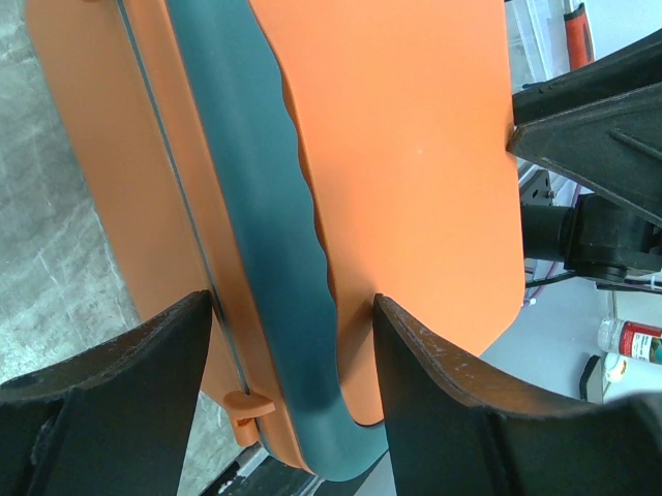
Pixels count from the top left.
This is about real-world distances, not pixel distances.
What's the distance between the spot at pixel (26, 89) and the spot at pixel (590, 60)? Use a full sentence. The spot at pixel (26, 89) and the spot at pixel (590, 60) sit about 54.0 cm from each other.
Check whether the distance from the camera to the spot at pixel (95, 392) is below 10 cm. (yes/no) yes
Depth estimate for the spot at pixel (279, 152), please. Use a full sentence. The range from the camera to the spot at pixel (279, 152) is 12.0 cm.
Work out which of the spot at pixel (43, 375) and the spot at pixel (166, 153) is closer to the camera. Use a full sentence. Weighing the spot at pixel (43, 375) against the spot at pixel (166, 153) for camera distance, the nearer is the spot at pixel (43, 375).
Quick one: depth of the spot at pixel (338, 373)? Use a full sentence. Seen from the camera, the spot at pixel (338, 373) lies at a depth of 14.4 cm.
Estimate depth: the spot at pixel (26, 89). Use a full sentence. The distance between the lens and the spot at pixel (26, 89) is 20.3 cm.
